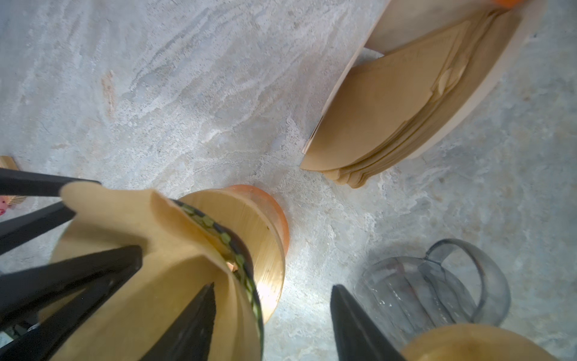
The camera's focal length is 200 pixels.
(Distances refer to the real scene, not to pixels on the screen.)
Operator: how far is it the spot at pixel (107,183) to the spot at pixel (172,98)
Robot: I get 5.6 in.
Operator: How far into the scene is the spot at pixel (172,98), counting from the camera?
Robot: I'd estimate 9.7 in.
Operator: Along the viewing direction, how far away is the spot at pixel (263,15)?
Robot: Approximately 8.7 in.
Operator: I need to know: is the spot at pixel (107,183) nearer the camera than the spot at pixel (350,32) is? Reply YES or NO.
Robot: NO.
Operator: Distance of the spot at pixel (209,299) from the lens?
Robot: Close to 3.0 in.
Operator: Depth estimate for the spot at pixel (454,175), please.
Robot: Close to 7.7 in.
